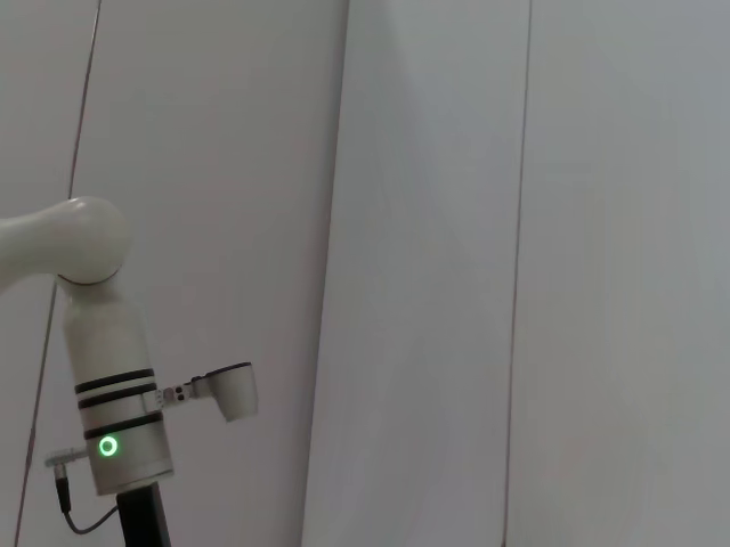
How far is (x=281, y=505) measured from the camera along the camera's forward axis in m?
1.00

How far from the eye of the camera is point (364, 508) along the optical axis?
86.1cm

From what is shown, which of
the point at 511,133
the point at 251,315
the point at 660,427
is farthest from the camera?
the point at 251,315

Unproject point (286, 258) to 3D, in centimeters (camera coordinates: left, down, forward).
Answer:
(12.5, -2.5, 100.3)

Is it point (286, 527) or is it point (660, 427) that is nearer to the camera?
point (660, 427)

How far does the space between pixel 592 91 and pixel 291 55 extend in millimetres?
513

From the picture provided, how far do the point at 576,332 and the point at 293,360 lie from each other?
1.635 feet

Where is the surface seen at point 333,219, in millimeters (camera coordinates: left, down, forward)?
(57, -82, 1006)

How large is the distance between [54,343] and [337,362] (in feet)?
1.17

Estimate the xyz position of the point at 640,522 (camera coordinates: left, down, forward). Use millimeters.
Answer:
(-210, 194, 547)

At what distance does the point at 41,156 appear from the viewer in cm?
81.6

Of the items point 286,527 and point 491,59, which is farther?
point 286,527

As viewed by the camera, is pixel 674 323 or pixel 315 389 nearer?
pixel 674 323

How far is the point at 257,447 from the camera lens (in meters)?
0.98

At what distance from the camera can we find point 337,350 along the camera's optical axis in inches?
37.79

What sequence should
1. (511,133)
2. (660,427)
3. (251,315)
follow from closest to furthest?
1. (660,427)
2. (511,133)
3. (251,315)

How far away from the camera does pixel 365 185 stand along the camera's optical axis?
0.94m

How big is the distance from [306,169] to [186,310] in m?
0.27

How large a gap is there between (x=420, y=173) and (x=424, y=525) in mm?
404

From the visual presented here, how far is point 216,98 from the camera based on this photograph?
935 millimetres

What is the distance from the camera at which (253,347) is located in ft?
3.20

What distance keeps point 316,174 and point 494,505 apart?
55.1cm

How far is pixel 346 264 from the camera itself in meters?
0.96
